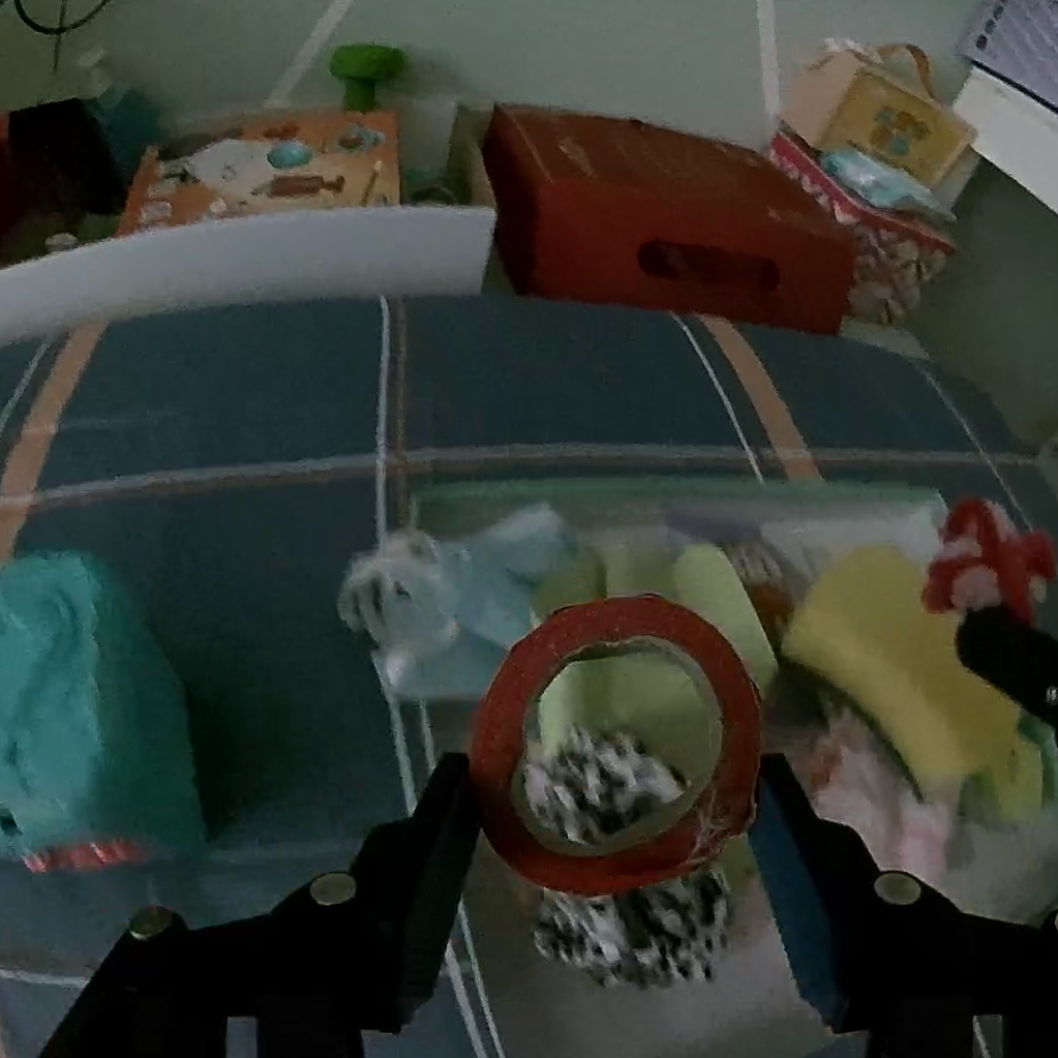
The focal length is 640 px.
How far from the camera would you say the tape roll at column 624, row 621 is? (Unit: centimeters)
11.5 cm
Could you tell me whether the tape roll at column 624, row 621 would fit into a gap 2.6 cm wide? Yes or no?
no
